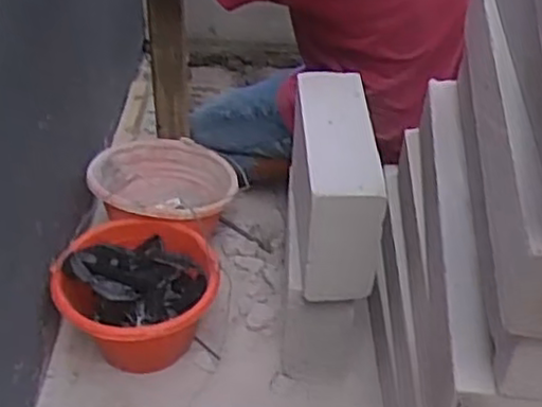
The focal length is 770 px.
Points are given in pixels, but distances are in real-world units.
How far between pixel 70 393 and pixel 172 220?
304mm

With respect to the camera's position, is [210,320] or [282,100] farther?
[282,100]

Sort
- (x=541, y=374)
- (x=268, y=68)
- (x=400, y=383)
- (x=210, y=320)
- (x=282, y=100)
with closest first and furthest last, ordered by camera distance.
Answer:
(x=541, y=374), (x=400, y=383), (x=210, y=320), (x=282, y=100), (x=268, y=68)

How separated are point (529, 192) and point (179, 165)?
857mm

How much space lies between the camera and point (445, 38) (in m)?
1.175

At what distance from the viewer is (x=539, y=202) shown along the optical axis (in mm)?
645

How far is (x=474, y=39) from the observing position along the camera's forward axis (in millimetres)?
945

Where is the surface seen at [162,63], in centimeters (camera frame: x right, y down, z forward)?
(-18.6, -24.1, 133.2)

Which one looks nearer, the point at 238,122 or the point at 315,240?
the point at 315,240

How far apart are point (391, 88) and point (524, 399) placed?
63.9cm

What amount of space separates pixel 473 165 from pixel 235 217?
1.617ft

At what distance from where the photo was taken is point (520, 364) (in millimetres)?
698

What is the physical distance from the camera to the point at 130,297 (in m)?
1.165

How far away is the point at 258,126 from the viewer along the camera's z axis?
4.788 feet

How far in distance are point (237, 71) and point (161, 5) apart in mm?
639

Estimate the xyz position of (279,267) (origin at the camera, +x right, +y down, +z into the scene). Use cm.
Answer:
(1.7, 11.9, 143.4)

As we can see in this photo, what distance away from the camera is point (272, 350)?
1275 mm

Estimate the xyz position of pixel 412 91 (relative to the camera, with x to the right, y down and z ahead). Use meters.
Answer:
(0.231, -0.183, 1.251)

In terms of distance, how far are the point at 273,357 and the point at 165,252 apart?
0.818 ft

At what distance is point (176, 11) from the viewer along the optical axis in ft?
4.290

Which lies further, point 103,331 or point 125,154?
point 125,154

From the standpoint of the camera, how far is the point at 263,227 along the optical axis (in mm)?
1500

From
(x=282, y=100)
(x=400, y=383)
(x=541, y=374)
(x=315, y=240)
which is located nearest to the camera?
(x=541, y=374)
